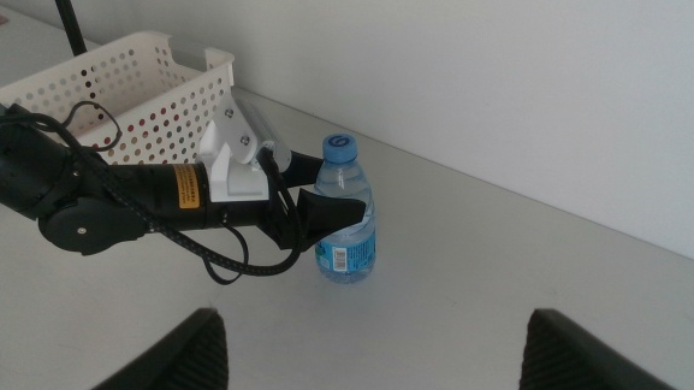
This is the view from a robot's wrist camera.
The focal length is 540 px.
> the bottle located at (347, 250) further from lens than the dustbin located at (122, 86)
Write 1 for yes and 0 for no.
0
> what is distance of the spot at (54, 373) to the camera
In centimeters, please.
Somewhere near 50.8 cm.
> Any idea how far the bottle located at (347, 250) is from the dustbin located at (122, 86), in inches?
Around 17.2 in, point to point.
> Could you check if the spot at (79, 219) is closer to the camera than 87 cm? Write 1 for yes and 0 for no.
1
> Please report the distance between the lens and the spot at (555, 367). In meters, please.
0.101 m or so.
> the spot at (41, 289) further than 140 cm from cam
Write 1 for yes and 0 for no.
0
